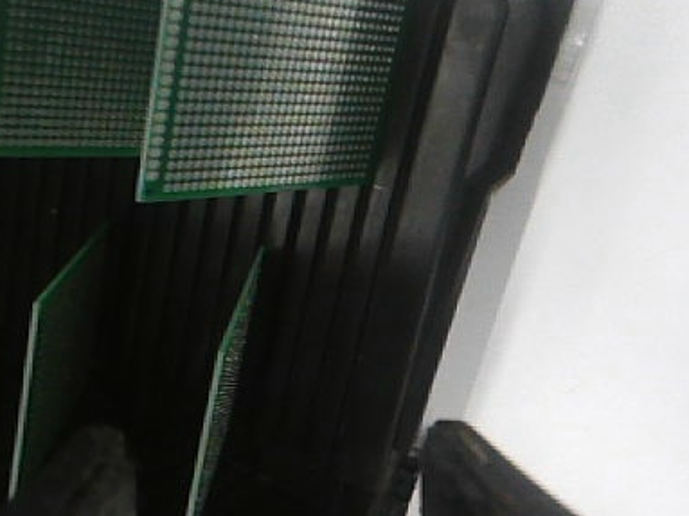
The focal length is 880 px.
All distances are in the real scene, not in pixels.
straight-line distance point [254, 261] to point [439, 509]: 5.8 inches
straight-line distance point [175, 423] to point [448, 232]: 4.4 inches
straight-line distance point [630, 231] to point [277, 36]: 4.4 inches
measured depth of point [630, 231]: 9.6 inches
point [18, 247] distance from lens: 11.6 inches
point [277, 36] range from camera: 7.7 inches
